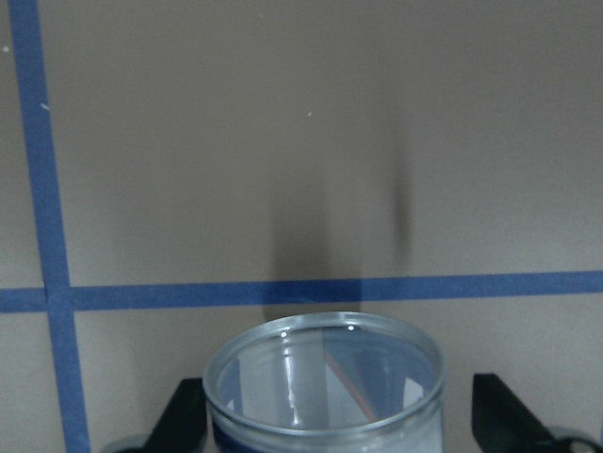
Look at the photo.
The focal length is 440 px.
Q: quick check: the spot at 174,433 or the spot at 488,214 closer to cam?
A: the spot at 174,433
Q: What distance is the spot at 161,223 from the camera at? (Unit: mm)
A: 172 millimeters
Q: Straight-line distance, the spot at 17,405 to the spot at 161,223? (Unit: mm)
A: 99 millimeters
Q: how far between the spot at 488,214 and the spot at 8,170
(Unit: mm)
A: 190 millimeters
